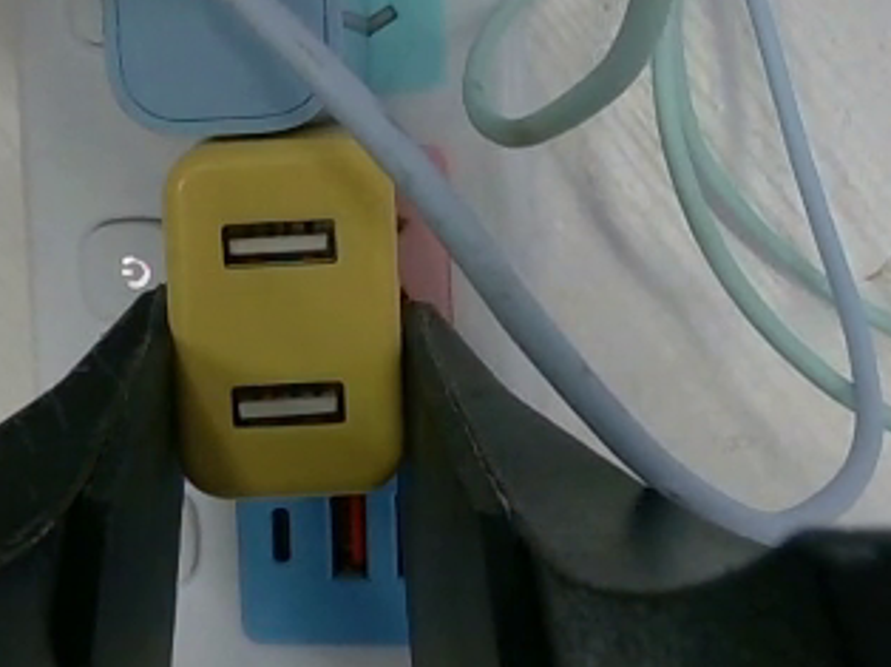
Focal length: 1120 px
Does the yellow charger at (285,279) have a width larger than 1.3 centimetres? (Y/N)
Y
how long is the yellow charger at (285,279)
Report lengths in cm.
Around 4 centimetres long.
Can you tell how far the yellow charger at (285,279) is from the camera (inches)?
Looks like 5 inches.
